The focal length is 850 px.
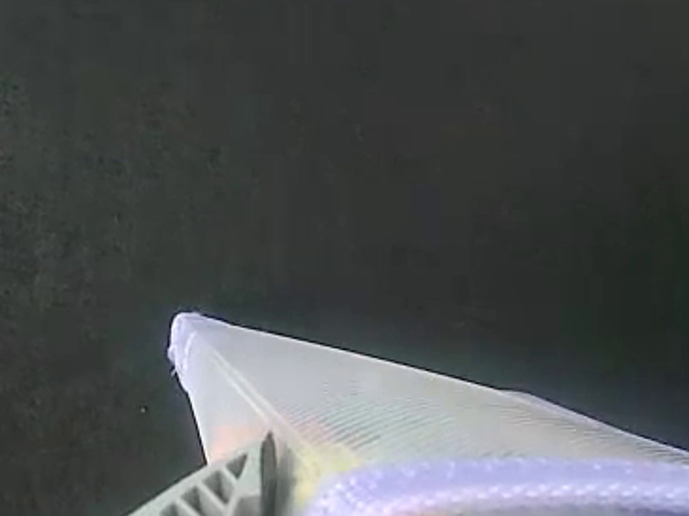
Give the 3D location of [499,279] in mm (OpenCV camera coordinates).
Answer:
(61, 8, 332)

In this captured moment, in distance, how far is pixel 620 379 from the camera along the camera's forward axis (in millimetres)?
321

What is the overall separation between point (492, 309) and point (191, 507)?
0.740 ft

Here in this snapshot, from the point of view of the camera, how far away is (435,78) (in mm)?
355

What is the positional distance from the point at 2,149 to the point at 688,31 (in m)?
0.283

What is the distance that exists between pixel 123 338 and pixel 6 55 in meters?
0.126

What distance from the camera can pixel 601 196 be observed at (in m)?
0.341

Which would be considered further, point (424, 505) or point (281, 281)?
point (281, 281)

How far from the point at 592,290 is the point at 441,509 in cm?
24.0

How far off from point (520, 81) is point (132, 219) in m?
0.166

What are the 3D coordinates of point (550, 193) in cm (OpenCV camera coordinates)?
(8.3, -2.6, 34.1)

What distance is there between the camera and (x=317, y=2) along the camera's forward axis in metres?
0.363

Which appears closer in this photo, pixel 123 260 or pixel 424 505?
pixel 424 505

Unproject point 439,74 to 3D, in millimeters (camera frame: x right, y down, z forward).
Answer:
(39, -75, 355)

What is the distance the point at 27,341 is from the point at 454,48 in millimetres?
205

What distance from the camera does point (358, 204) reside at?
338mm

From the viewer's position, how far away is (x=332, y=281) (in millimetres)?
330

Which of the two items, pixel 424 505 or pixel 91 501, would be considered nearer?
pixel 424 505

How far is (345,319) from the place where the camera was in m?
0.325

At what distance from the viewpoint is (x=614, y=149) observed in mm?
347

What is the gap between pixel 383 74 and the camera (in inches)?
13.96
